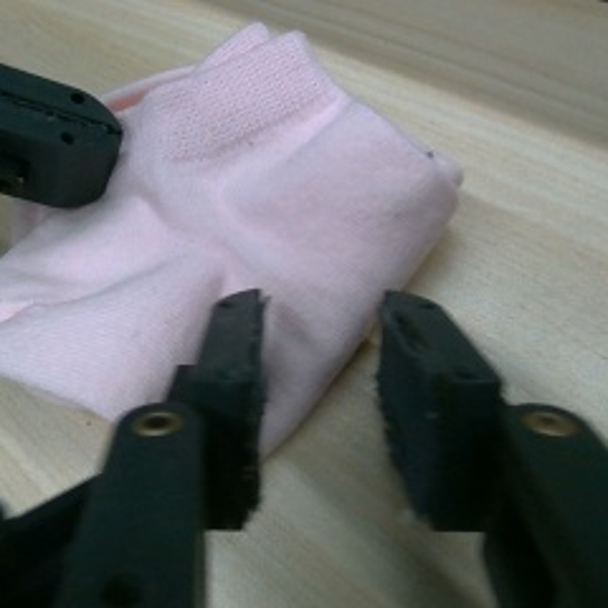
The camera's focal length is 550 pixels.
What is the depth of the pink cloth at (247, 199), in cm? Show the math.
Real size: about 7.1 cm
Endpoints: (92, 407), (333, 85)
Size in pixels = sqrt((333 - 92)^2 + (407 - 85)^2) = 402 px
Depth = focal length * real size / size in pixels = 550 * 7.1 / 402 = 9.7 cm
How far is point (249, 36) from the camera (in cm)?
11.2
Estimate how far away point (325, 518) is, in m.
0.10
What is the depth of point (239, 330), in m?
0.08
